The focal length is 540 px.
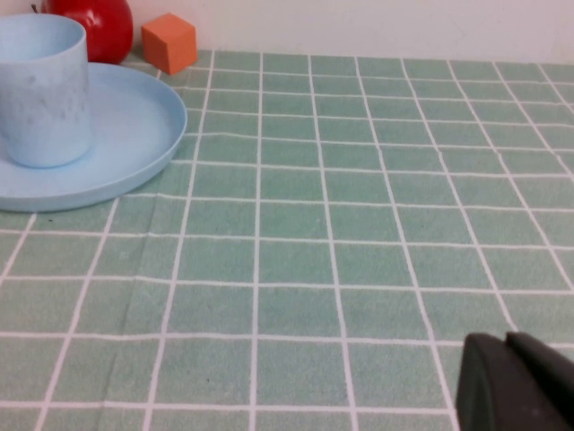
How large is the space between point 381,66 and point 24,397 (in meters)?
0.46

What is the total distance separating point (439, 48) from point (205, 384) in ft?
1.51

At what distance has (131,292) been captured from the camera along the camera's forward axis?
0.32 m

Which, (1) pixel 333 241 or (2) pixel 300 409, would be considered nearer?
(2) pixel 300 409

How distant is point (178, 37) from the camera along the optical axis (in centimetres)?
51.1

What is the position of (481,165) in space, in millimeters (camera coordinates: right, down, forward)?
(165, -46, 449)

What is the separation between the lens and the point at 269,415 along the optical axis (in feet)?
0.89

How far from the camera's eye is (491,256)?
1.210 ft

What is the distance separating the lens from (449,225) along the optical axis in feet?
1.28

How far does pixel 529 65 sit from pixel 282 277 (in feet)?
1.42

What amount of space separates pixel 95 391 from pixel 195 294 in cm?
7.7

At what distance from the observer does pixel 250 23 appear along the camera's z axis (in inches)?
21.93

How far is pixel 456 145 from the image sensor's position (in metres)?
0.47

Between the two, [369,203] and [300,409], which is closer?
[300,409]

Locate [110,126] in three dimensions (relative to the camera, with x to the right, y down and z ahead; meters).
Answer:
(-0.138, -0.078, 0.445)

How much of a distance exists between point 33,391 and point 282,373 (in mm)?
124

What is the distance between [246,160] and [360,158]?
0.09 meters

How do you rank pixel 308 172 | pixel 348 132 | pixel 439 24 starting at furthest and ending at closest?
pixel 439 24, pixel 348 132, pixel 308 172

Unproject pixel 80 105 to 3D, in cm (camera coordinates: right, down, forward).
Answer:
(-13.7, -8.0, 37.5)

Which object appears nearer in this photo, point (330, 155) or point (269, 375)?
point (269, 375)

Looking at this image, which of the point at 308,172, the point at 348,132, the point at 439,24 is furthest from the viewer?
the point at 439,24

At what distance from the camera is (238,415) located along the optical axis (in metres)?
0.27

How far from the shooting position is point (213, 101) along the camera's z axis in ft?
1.63
